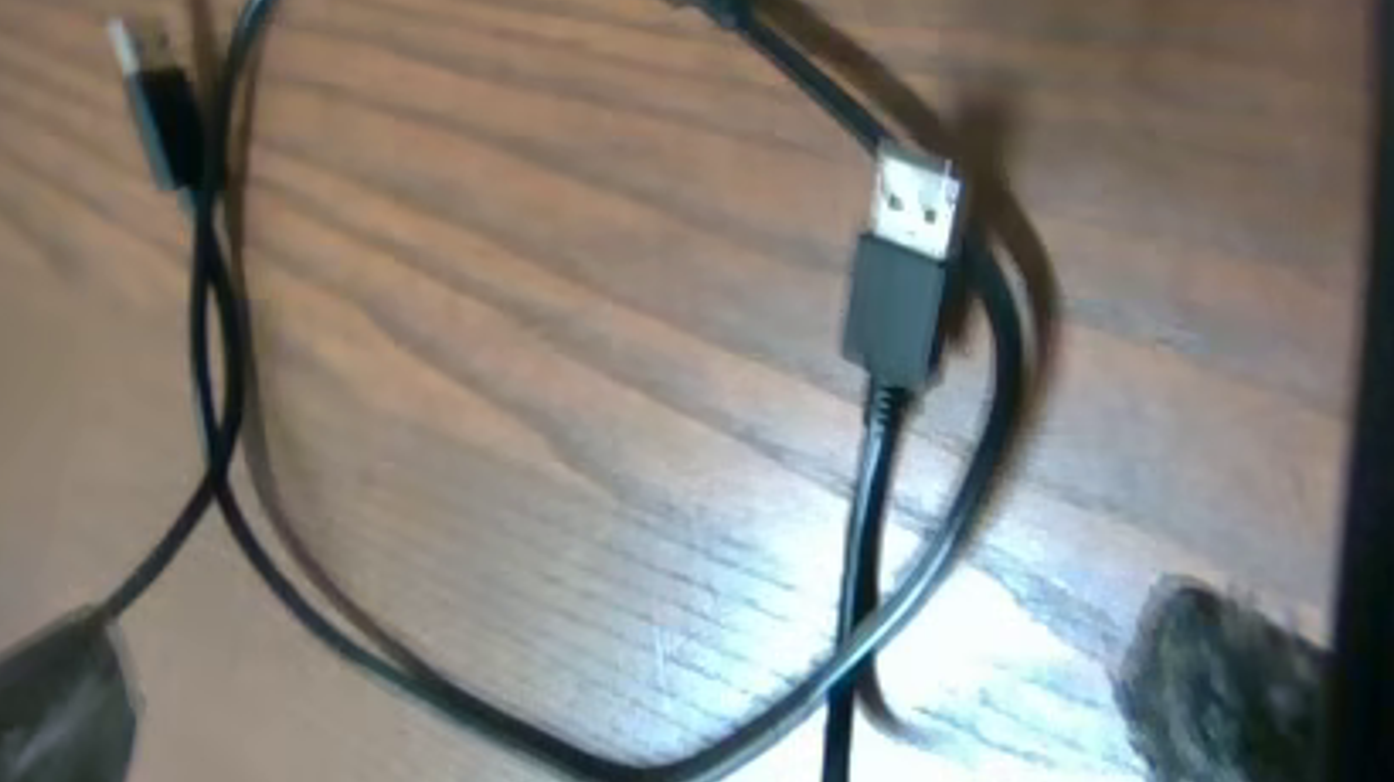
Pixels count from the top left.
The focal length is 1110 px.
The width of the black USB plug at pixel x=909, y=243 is 1.4cm.
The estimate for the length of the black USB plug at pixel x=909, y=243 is 3.4cm.
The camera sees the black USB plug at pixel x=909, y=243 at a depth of 15.8cm.
